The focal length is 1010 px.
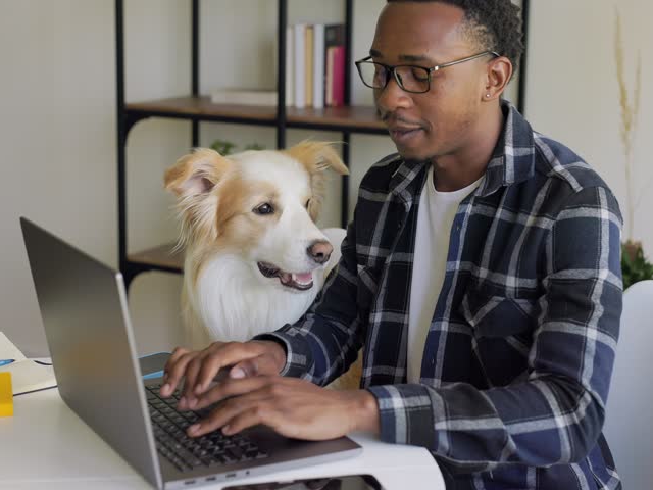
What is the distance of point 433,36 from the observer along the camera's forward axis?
1.44 meters

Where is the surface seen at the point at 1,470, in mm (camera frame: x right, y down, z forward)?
(-363, 251, 1137)

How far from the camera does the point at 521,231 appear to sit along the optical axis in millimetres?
1426

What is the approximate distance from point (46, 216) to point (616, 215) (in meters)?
2.81

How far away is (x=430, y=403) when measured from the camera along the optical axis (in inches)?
47.0

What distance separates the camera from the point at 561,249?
1.35 m

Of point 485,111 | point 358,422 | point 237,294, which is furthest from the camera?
point 237,294

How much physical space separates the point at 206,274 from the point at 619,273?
1.00 metres

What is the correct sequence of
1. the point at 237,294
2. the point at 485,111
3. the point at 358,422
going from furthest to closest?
the point at 237,294 → the point at 485,111 → the point at 358,422

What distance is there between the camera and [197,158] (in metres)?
1.99

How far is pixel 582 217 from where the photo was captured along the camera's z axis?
135 cm

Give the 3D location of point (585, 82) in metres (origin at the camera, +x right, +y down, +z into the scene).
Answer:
(0.72, -0.45, 2.80)

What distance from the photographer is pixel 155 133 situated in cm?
348

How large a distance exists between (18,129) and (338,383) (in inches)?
86.7

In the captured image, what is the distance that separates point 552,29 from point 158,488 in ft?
6.93

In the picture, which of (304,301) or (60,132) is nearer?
(304,301)

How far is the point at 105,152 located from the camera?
11.8 feet

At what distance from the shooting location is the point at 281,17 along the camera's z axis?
2.86 metres

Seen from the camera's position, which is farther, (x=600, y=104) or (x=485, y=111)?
(x=600, y=104)

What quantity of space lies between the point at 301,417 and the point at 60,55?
2757mm

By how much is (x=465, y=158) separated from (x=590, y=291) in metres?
0.35

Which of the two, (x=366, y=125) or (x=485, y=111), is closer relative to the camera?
(x=485, y=111)

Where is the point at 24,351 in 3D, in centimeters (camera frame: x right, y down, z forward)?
(-116, 41, 392)
